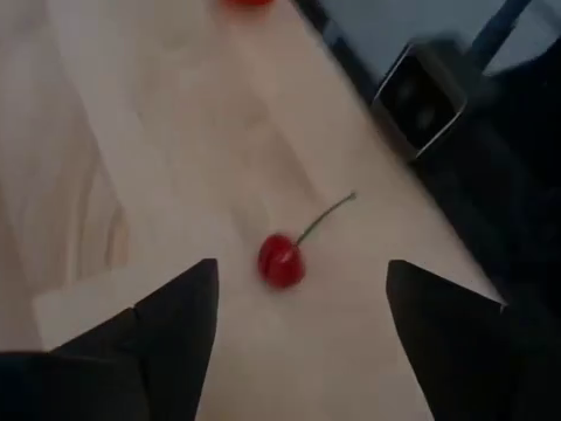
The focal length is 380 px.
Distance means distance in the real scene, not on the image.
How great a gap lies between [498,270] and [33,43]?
287mm

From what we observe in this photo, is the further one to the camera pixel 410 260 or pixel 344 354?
pixel 410 260

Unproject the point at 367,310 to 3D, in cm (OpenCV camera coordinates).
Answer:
(4.1, 4.7, 17.9)

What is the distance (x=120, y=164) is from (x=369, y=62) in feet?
0.566

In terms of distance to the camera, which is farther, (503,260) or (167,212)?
(503,260)

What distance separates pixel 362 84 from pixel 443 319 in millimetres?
195

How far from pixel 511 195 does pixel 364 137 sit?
0.083 metres

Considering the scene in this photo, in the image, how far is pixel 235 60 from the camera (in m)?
0.234

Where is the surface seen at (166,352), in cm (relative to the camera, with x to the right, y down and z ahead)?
(-2.0, 2.5, 6.6)

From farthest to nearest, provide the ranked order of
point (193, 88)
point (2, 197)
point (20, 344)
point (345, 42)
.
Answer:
point (345, 42) → point (193, 88) → point (2, 197) → point (20, 344)

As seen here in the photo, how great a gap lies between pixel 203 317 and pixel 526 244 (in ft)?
0.601

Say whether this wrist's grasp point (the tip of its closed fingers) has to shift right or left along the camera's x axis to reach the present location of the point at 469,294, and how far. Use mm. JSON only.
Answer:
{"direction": "right", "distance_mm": 34}

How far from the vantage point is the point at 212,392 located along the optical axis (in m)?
0.152

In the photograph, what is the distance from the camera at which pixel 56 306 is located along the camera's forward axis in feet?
0.508

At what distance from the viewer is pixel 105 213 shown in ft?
0.578

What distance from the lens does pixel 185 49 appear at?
230mm

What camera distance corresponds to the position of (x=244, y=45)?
9.50 inches

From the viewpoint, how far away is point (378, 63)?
256 mm

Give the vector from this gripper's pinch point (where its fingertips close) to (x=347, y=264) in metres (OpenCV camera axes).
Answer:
(0.026, 0.007, 0.078)

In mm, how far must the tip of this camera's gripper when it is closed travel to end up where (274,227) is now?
81

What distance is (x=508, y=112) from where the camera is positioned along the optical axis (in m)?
0.205

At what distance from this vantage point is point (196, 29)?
0.240 meters

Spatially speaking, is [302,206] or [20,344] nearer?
[20,344]

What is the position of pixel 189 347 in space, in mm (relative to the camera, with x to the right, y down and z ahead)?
(-19, 29, 78)

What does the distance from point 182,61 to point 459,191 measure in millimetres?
177

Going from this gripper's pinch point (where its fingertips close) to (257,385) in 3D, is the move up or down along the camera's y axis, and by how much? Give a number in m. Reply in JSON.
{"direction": "down", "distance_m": 0.053}

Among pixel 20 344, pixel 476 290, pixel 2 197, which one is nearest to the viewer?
pixel 20 344
